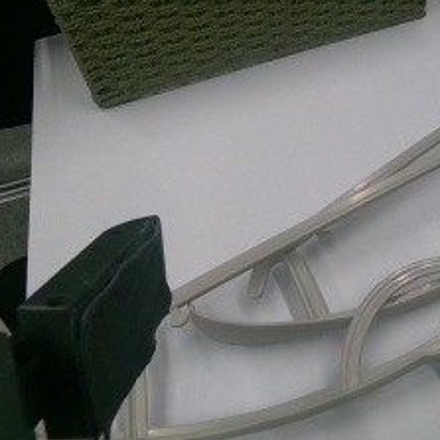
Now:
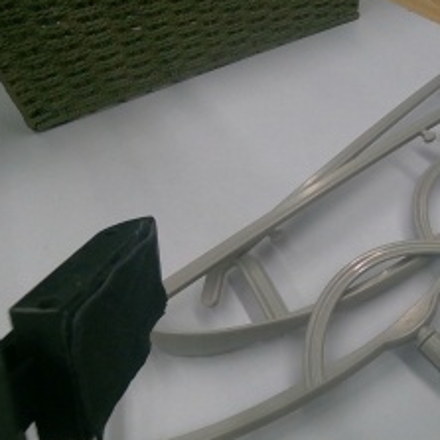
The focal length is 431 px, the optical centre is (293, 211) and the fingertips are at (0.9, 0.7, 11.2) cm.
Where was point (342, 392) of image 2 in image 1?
[376, 399]
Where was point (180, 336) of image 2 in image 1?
[224, 324]
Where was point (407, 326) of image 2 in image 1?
out of view
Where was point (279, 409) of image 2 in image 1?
[312, 407]
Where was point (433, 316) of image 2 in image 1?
out of view
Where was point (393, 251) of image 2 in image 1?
[438, 265]
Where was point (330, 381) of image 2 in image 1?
[365, 387]
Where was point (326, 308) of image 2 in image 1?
[368, 315]
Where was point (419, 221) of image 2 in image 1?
out of view
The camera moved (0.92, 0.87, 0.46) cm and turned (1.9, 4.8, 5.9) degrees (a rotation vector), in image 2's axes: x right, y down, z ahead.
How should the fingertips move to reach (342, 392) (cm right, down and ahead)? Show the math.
In image 1: (376, 399)
Lens distortion: small
Without the rotation = (376, 399) rotated by (-1.9, -4.8, -5.9) degrees = (360, 406)
Disparity in x = 360 - 342 = 18 px
Pixels from centre = 360 - 293 = 67 px
Depth = (focal length · move right - pixels from centre · move ahead) / disparity = (431 · 0.92 - 67 · 0.46) / 18 = (396.52 - 30.82) / 18 = 365.7 / 18 = 20.3 cm
Right of the camera = (x - centre x) · depth / focal length = (342 - 293) · 20.3 / 431 = 2.3 cm
Down from the camera = (y - centre y) · depth / focal length = (392 - 211) · 20.3 / 431 = 8.5 cm
From the fingertips = (right, down, depth) - fingertips = (2.3, 8.5, 20.3) - (0.9, 0.7, 11.2) = (1.4, 7.8, 9.1) cm
Between the fingers? no
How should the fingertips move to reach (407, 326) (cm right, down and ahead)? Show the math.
In image 1: out of view, so can't triangulate
Depth ≈ 21.7 cm
Right of the camera = (x - centre x) · depth / focal length = (407 - 293) · 21.7 / 431 = 5.7 cm
Down from the camera = (y - centre y) · depth / focal length = (326 - 211) · 21.7 / 431 = 5.8 cm
From the fingertips = (right, down, depth) - fingertips = (5.7, 5.8, 21.7) - (0.9, 0.7, 11.2) = (4.8, 5.1, 10.5) cm
Between the fingers? no
